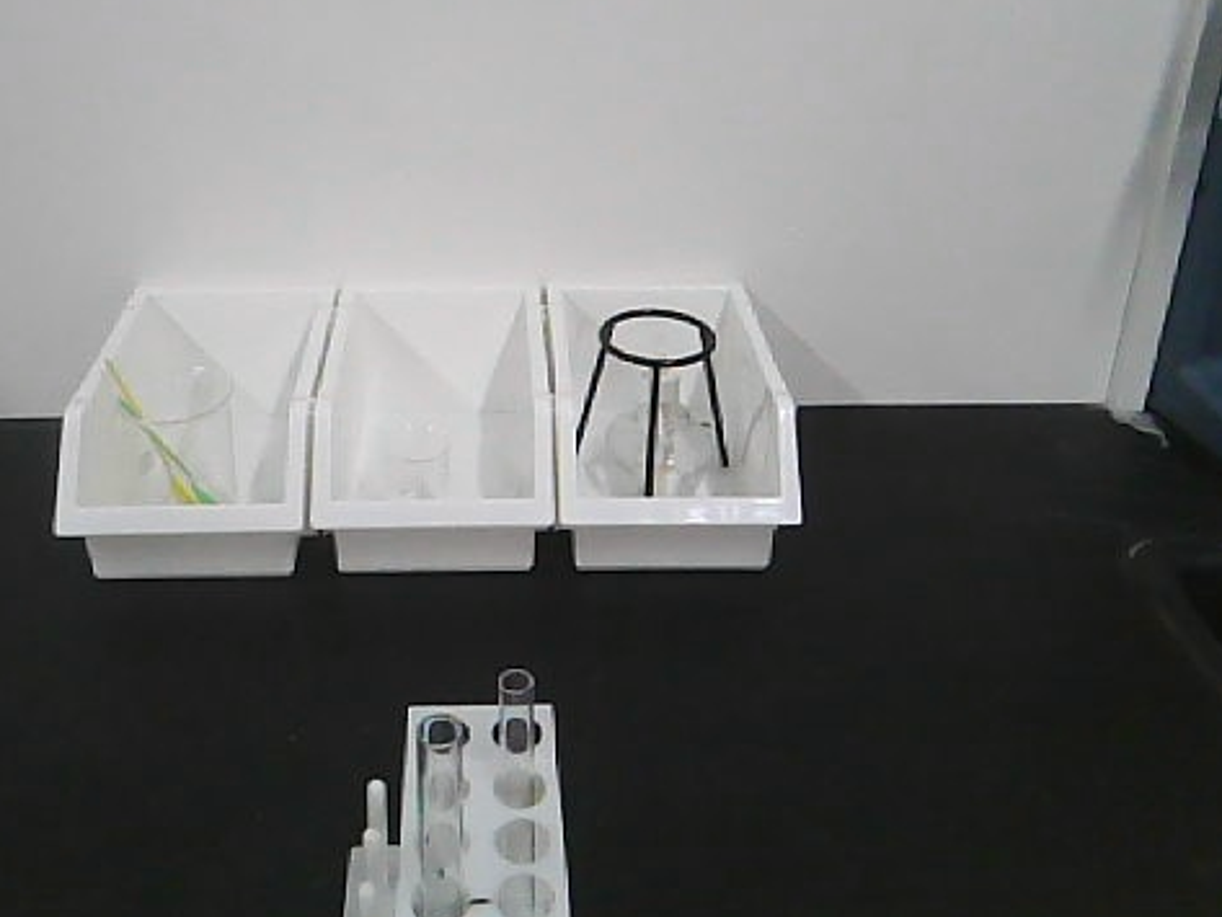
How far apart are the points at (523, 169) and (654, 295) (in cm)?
14.2
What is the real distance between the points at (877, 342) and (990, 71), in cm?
22.6
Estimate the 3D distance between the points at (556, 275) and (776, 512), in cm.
27.2
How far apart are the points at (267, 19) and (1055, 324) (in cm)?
65.9
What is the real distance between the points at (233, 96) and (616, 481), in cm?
39.5
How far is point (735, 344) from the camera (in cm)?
97.5
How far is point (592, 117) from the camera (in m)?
0.94
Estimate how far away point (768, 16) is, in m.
0.91
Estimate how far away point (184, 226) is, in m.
0.96
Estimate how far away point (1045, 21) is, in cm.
92.5
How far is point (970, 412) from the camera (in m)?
1.05
